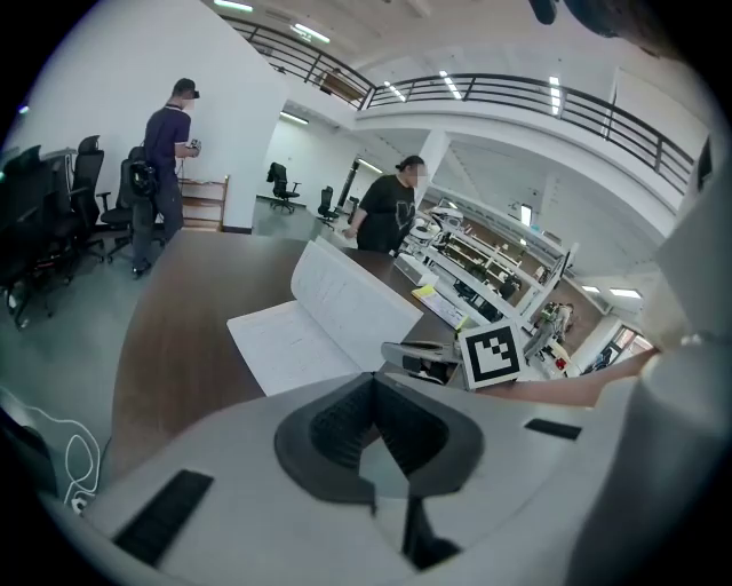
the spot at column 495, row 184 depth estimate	2.99 m
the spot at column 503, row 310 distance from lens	1.84 m
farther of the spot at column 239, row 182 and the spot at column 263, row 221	The spot at column 263, row 221
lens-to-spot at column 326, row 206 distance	4.64 m
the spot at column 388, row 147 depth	4.06 m
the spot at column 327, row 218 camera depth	5.05 m
